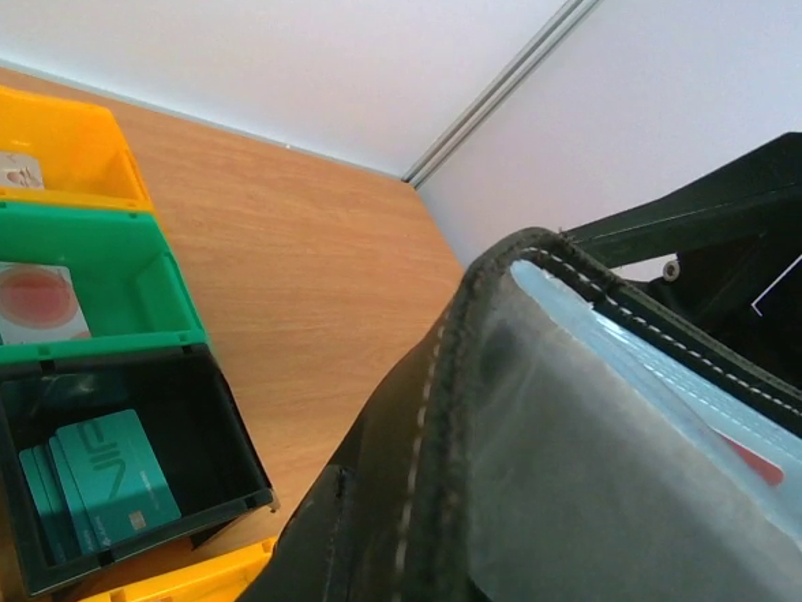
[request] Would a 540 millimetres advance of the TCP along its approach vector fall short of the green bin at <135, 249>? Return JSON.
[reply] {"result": false}
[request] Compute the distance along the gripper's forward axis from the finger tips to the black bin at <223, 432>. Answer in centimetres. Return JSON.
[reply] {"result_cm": 24.7}
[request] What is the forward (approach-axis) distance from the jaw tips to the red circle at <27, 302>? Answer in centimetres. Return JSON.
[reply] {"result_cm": 24.9}
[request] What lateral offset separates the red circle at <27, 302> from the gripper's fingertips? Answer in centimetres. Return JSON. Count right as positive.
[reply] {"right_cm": -23.1}
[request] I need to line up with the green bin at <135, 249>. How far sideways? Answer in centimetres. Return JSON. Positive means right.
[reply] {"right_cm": -18.9}
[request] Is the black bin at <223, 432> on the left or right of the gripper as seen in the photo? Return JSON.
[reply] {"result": "left"}
